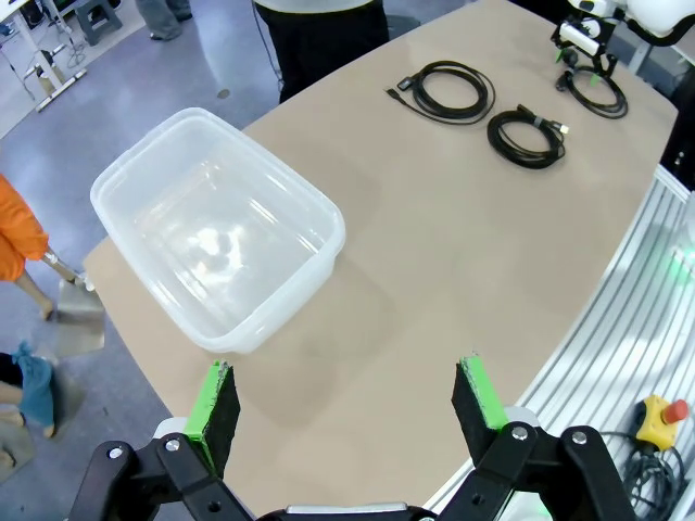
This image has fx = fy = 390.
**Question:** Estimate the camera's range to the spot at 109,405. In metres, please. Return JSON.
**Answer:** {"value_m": 1.302}

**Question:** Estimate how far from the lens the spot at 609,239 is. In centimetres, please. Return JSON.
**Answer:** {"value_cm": 52.5}

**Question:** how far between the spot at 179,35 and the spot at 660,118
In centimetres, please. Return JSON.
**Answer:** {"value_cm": 298.6}

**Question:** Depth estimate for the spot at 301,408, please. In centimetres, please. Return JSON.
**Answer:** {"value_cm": 44.3}

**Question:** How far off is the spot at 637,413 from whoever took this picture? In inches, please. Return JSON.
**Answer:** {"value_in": 21.0}

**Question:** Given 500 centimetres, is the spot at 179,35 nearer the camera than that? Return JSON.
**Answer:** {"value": true}

